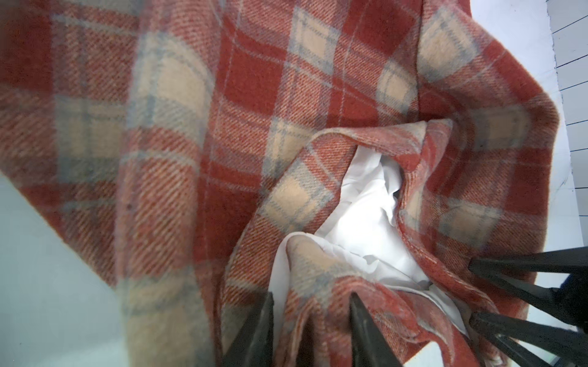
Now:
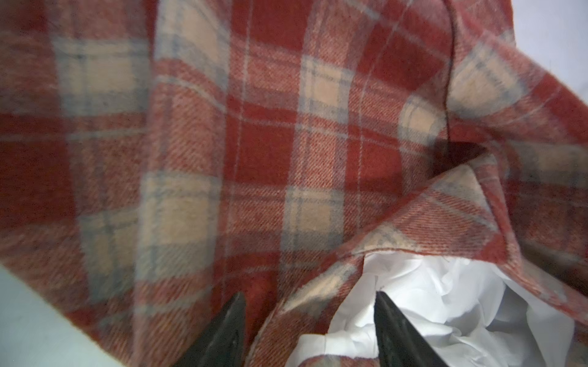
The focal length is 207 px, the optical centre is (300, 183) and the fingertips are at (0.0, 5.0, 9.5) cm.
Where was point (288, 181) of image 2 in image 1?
[274, 112]
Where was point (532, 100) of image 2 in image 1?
[483, 59]
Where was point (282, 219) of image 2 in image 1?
[265, 146]
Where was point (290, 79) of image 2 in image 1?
[282, 23]
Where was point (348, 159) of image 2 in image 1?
[330, 106]
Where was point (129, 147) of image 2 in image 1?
[117, 45]
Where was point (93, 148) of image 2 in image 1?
[79, 35]
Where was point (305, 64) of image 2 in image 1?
[297, 14]
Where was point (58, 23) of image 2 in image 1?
out of view
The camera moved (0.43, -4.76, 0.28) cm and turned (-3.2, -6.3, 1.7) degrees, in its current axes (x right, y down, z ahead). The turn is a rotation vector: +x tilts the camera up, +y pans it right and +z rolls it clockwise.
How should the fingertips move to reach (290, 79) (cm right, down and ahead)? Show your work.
In image 1: (282, 23)
Lens distortion: small
Corrected for the turn = (282, 23) rotated by (3.2, 6.3, -1.7) degrees = (299, 5)
Shift in y = 5 − 79 = -74 px
Pixels from centre = 5 − 183 = -178 px
Depth = (focal length × move down − pixels from centre × move ahead) ÷ shift = (207 × (-4.76) − (-178) × 0.28) ÷ (-74) = (-985.32 − (-49.84)) ÷ (-74) = -935.48 ÷ (-74) = 12.6 cm
Right of the camera ≈ -0.7 cm
Down from the camera ≈ -5.9 cm
Offset = (right, down, depth) − fingertips = (-0.7, -5.9, 12.6) − (0.0, 5.0, 9.5) = (-0.7, -10.9, 3.1) cm
Between the fingers? no
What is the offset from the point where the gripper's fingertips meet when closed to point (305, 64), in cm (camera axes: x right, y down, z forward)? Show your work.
In image 1: (297, 14)
Lens distortion: small
Corrected for the turn = (297, 14) rotated by (3.2, 6.3, -1.7) degrees = (315, -7)
Shift in y = -7 − 64 = -71 px
Pixels from centre = -7 − 183 = -190 px
Depth = (focal length × move down − pixels from centre × move ahead) ÷ shift = (207 × (-4.76) − (-190) × 0.28) ÷ (-71) = (-985.32 − (-53.2)) ÷ (-71) = -932.12 ÷ (-71) = 13.1 cm
Right of the camera ≈ 0.3 cm
Down from the camera ≈ -7.1 cm
Offset = (right, down, depth) − fingertips = (0.3, -7.1, 13.1) − (0.0, 5.0, 9.5) = (0.3, -12.1, 3.6) cm
Between the fingers? no
